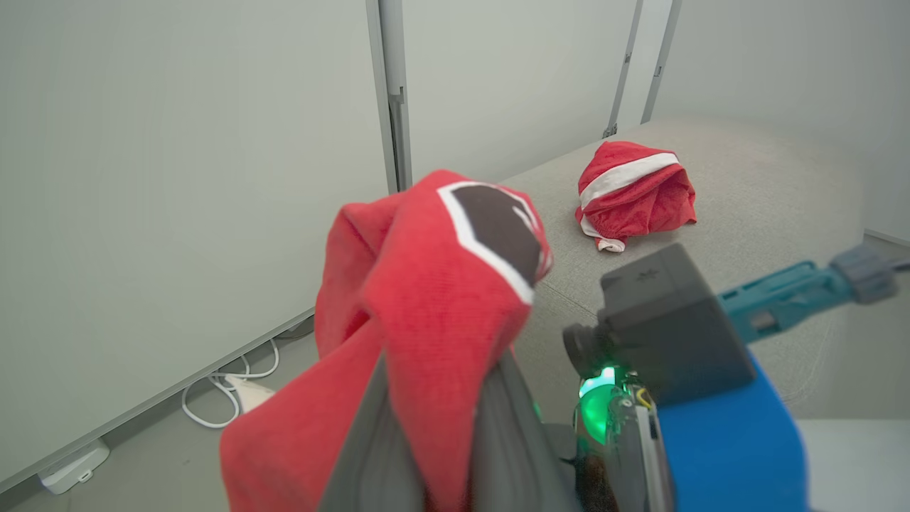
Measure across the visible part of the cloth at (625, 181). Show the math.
True span: about 13.5 cm
Opposite edges: (609, 142), (647, 233)
Span in pixels = sqrt((647 - 609)^2 + (233 - 142)^2) = 99 px
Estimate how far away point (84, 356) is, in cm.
50.8
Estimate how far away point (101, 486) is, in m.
0.548
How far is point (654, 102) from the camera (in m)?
1.345
